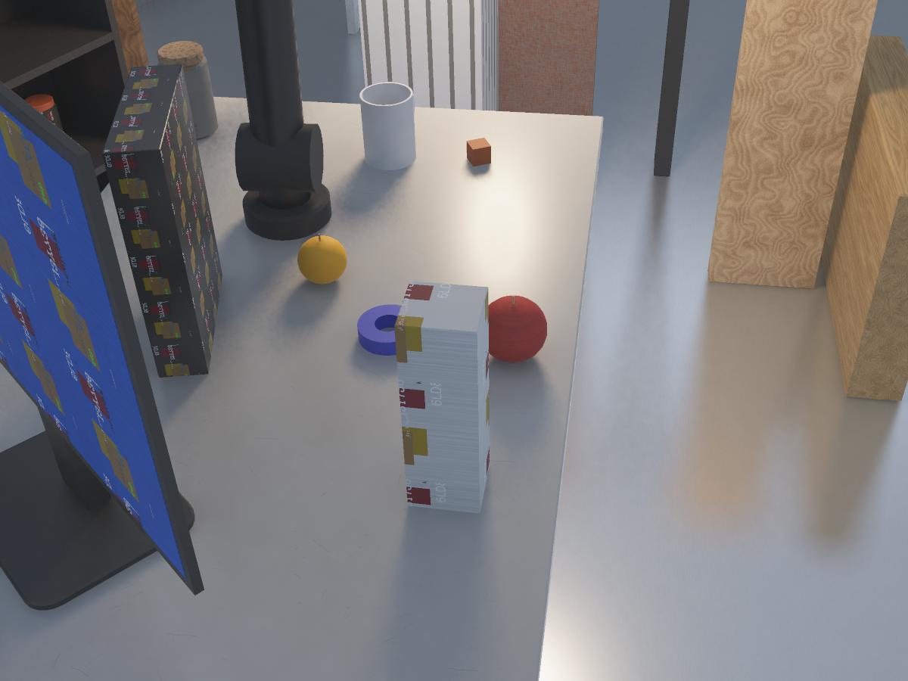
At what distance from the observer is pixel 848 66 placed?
8.225 ft

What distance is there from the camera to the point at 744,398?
8.426ft

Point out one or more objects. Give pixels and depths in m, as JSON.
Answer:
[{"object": "cube", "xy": [478, 151], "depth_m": 1.560}]

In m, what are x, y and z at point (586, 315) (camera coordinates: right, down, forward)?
(0.344, -0.064, 2.832)

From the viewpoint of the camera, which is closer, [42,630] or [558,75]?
[42,630]

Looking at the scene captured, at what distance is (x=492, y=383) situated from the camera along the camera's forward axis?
1200 millimetres

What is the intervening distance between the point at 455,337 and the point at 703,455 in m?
1.62

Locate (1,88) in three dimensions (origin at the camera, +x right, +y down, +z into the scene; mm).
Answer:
(-266, -148, 643)

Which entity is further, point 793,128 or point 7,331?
point 793,128

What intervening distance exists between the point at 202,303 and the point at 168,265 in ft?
0.31

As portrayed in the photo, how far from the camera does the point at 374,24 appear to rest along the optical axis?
2.68 m

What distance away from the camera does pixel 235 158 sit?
1.38 m

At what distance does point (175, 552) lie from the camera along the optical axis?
2.596 feet

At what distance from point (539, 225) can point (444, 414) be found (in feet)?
1.75

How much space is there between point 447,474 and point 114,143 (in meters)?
0.45

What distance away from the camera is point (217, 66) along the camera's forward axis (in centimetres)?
408.1

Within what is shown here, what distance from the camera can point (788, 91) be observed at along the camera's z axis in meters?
2.57

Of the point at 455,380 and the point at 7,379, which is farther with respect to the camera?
the point at 7,379
